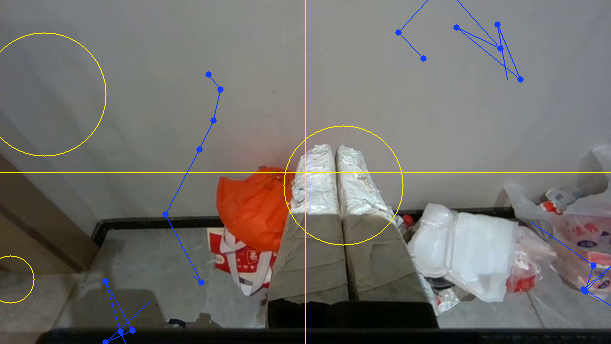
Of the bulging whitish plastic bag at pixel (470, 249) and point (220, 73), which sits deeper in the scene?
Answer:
The bulging whitish plastic bag at pixel (470, 249).
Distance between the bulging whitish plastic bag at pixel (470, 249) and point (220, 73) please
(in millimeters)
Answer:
680 millimeters.
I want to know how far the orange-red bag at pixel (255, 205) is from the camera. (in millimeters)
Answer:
645 millimeters.
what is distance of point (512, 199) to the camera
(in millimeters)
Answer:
822 millimeters.
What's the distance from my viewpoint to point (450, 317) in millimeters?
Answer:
754 millimeters.
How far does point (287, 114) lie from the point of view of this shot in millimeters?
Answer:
665 millimeters.
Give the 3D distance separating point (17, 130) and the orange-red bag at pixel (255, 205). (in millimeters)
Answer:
564 millimeters.
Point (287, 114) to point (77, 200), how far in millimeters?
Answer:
660 millimeters.
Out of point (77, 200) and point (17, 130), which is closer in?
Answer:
Point (17, 130).
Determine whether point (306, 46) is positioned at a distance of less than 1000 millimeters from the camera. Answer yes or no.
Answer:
Yes.
